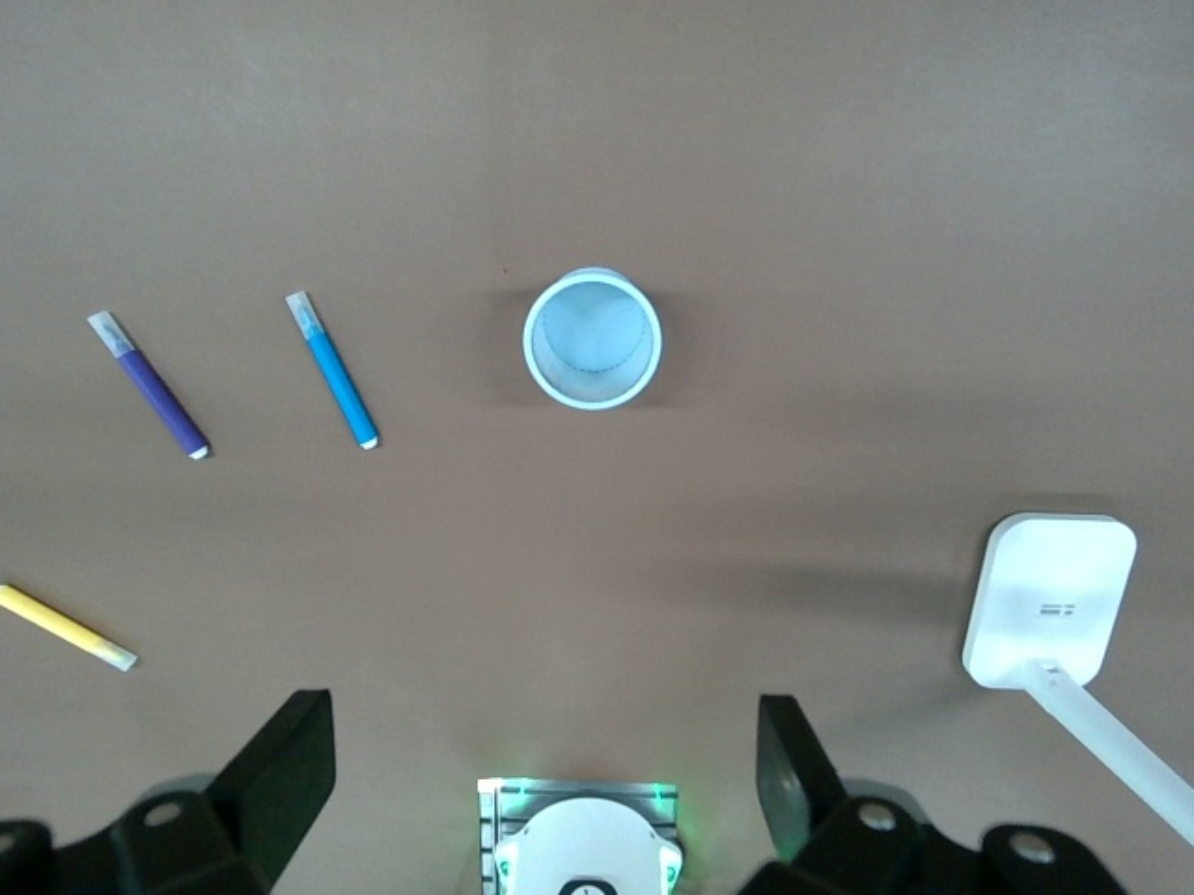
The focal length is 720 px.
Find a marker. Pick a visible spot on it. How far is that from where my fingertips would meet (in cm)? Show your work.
Where the fingertips would meet: at (553, 713), depth: about 16.4 cm
Marker: at (142, 373), depth: about 56.7 cm
Ahead = object depth - fingertip depth = 56.7 - 16.4 = 40.3 cm
Right of the fingertips: about -35.3 cm
Down from the fingertips: about -12.0 cm
Straight-line distance = sqrt(ahead^2 + right^2 + down^2) = sqrt(40.3^2 + (-35.3)^2 + (-12.0)^2) = 54.9 cm
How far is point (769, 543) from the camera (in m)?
0.621
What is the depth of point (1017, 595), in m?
0.617
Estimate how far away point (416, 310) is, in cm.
56.0
